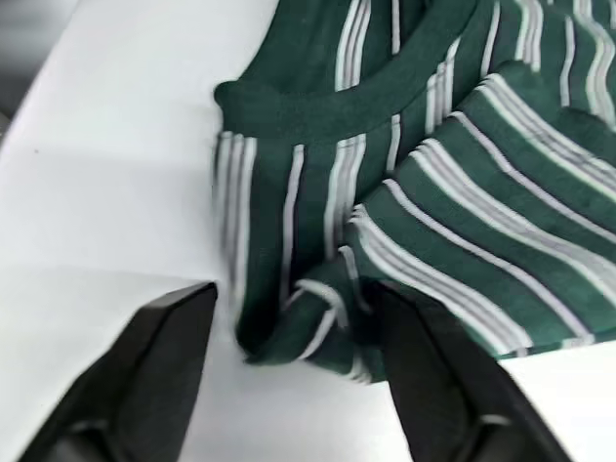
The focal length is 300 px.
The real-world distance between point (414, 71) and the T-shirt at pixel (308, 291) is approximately 11.2 centimeters.
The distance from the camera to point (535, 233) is 11.2 centimeters.
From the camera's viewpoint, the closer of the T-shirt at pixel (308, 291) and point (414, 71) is the T-shirt at pixel (308, 291).
